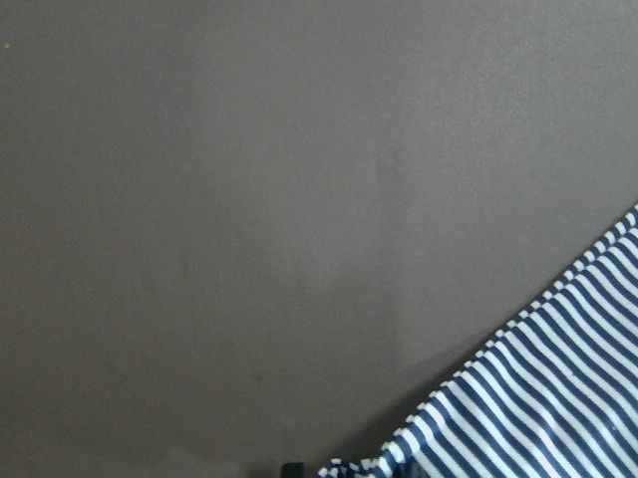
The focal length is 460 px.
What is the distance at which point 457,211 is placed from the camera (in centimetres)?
17.7

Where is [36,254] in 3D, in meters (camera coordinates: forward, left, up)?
(0.149, 0.091, -0.004)

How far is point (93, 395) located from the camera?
0.150 metres

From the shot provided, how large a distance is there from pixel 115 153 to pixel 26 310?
0.189ft

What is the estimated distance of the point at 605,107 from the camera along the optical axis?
0.192 m

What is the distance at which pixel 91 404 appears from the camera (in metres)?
0.150

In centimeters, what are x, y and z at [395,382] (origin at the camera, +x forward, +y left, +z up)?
(16.9, -2.8, -5.1)

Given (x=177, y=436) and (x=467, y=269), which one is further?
(x=467, y=269)

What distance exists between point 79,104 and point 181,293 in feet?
0.237

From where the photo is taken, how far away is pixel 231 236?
0.526 feet

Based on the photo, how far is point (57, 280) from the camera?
0.150 m

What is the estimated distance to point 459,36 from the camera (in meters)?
0.182

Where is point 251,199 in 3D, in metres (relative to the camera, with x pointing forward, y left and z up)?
(0.162, 0.024, 0.015)

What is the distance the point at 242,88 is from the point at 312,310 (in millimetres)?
83

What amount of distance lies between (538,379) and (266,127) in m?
0.135

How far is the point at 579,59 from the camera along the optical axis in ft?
0.625

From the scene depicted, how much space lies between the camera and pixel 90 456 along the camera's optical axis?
0.149 meters

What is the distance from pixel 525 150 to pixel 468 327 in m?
0.074

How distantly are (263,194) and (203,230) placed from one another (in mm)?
24
